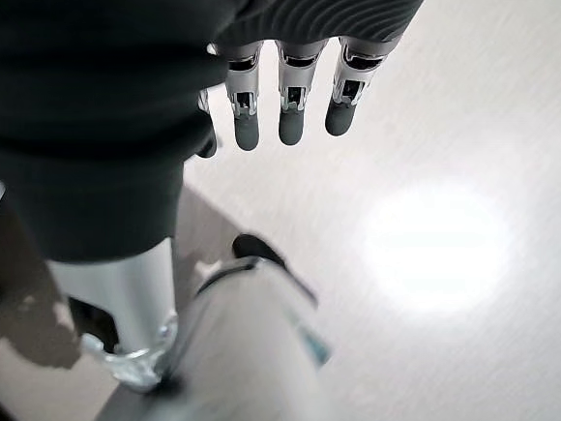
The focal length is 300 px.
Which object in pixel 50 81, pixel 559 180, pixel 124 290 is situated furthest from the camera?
pixel 559 180

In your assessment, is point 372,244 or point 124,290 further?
point 372,244

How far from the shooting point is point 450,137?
539 millimetres

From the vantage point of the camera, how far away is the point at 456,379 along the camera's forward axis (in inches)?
21.79

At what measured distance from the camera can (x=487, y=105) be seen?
1.746ft

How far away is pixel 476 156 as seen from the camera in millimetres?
536

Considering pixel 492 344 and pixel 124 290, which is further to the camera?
pixel 492 344

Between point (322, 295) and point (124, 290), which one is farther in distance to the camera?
point (322, 295)

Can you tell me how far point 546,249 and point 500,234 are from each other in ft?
0.266

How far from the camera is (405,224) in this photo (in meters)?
0.549

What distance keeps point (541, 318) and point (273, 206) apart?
52.1 centimetres

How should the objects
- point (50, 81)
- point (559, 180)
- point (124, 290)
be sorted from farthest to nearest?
point (559, 180), point (124, 290), point (50, 81)

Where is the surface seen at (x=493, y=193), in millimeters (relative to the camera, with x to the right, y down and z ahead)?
(379, -30, 535)

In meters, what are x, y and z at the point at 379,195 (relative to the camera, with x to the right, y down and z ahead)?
(0.183, -0.027, 0.552)

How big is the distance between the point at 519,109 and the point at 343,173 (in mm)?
322

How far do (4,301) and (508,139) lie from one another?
106.0 centimetres

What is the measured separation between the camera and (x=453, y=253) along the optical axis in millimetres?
543

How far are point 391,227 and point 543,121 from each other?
31.8 cm

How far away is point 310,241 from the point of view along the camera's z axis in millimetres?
563

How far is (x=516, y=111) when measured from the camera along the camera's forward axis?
0.528m

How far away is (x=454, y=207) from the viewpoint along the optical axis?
1.775ft

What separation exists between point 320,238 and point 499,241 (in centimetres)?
31.5

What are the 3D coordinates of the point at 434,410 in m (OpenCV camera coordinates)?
(0.289, 0.376, 0.559)
